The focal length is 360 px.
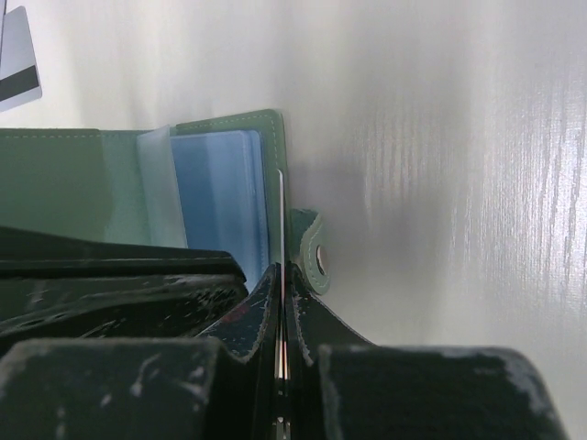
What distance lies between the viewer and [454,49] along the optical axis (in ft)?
0.390

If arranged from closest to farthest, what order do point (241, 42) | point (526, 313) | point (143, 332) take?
point (143, 332) < point (526, 313) < point (241, 42)

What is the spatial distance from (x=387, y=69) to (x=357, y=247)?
0.068m

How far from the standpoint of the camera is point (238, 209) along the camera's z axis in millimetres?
160

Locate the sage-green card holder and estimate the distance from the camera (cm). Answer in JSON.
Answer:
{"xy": [64, 183], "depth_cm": 15.7}

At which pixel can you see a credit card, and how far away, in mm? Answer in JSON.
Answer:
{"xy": [282, 216], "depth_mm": 151}

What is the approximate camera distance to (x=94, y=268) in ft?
0.287

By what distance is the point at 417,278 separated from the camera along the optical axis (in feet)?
0.450

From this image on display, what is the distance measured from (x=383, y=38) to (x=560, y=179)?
7.6 cm

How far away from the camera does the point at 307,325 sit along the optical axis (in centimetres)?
8.5

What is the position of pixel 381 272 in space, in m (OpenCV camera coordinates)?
(0.035, 0.020, 0.143)

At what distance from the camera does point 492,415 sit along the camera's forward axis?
0.098 feet

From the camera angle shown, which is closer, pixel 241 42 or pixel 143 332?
pixel 143 332

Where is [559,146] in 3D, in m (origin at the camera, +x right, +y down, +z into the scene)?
(0.083, -0.024, 0.111)

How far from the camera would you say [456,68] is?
0.392ft

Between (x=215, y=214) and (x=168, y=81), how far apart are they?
0.070 metres

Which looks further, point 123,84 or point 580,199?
point 123,84

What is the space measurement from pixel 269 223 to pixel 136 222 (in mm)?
72

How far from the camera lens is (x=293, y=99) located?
14.7 centimetres
